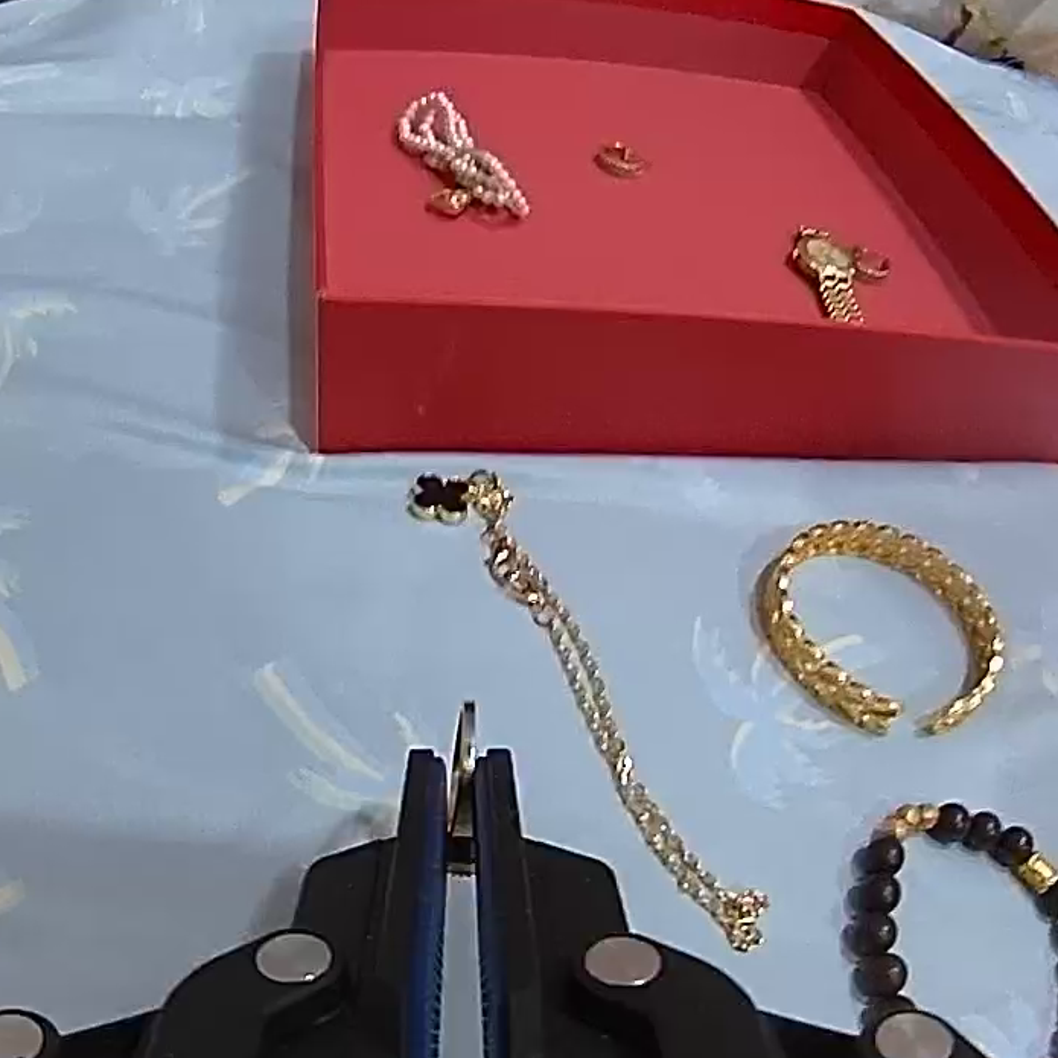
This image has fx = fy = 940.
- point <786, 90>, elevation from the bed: 1.2 inches
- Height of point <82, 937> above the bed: 0.0 inches
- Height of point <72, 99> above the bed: 0.6 inches
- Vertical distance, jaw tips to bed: 1.1 inches
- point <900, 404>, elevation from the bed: 0.9 inches
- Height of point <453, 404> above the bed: 0.7 inches
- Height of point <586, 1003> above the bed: 2.8 inches
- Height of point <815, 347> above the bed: 1.5 inches
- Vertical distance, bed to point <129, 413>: 0.0 inches
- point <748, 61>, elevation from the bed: 1.6 inches
